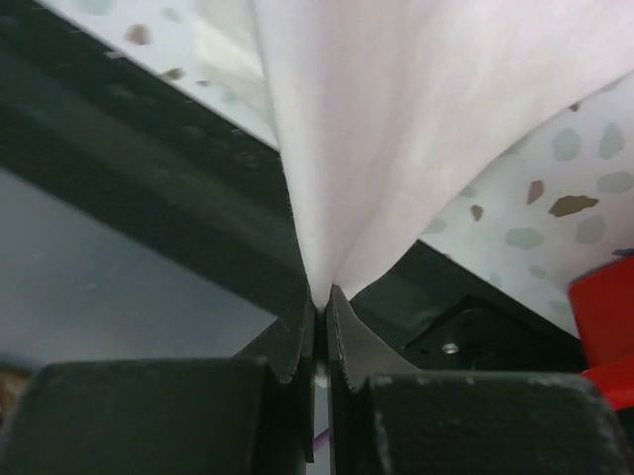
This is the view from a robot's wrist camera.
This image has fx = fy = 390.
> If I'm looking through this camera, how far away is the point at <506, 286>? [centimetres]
About 23 cm
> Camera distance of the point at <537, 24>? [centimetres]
About 14 cm
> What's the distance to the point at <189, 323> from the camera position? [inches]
About 12 in
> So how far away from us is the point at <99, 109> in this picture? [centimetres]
About 20 cm
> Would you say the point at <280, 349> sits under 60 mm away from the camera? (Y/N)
N
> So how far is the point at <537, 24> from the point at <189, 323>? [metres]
About 0.29 m
